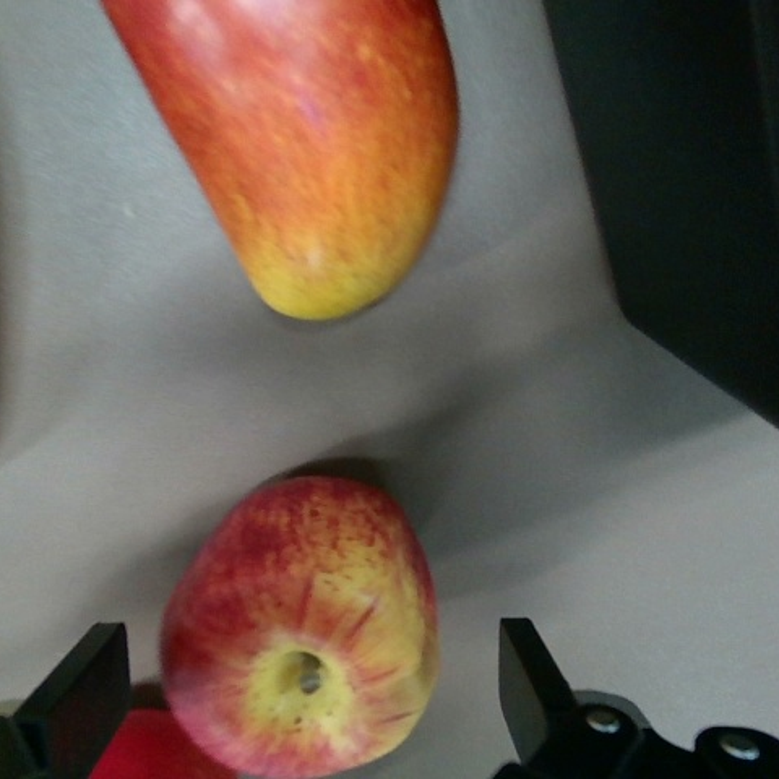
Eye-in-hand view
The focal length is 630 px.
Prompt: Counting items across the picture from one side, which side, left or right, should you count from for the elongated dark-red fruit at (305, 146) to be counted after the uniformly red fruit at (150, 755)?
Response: Left

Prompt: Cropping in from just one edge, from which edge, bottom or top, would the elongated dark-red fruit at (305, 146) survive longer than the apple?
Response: Bottom

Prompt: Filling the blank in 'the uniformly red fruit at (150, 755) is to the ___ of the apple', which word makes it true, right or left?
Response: Left

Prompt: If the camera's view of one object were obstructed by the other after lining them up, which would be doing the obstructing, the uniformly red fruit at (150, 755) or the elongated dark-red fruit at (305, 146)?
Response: The elongated dark-red fruit

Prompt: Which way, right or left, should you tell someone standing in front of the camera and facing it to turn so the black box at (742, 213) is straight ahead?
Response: Left

